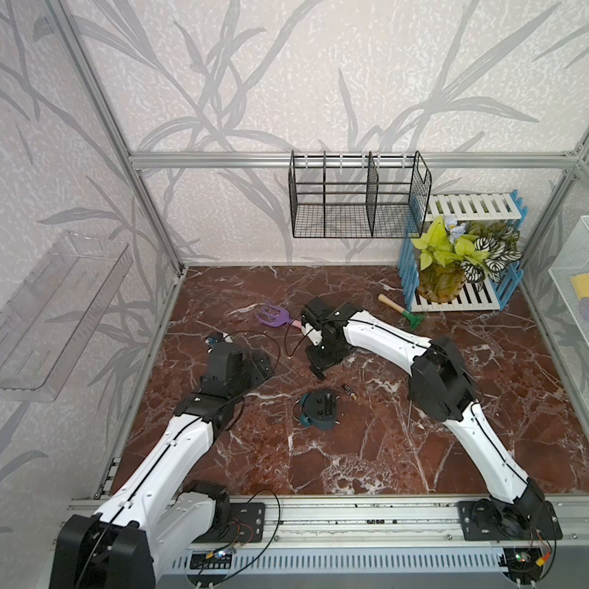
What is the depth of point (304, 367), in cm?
99.0
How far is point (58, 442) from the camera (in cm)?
75.1
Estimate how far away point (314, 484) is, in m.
0.800
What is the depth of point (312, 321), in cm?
81.6
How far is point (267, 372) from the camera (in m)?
0.781
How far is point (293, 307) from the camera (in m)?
1.120
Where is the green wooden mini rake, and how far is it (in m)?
(414, 320), 1.088 m
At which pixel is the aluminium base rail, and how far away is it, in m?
(281, 521), 0.765 m
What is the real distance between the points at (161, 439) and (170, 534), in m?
0.132
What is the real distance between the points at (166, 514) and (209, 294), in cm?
69.6
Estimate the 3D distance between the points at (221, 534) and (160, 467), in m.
0.349
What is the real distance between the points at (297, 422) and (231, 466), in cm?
17.4
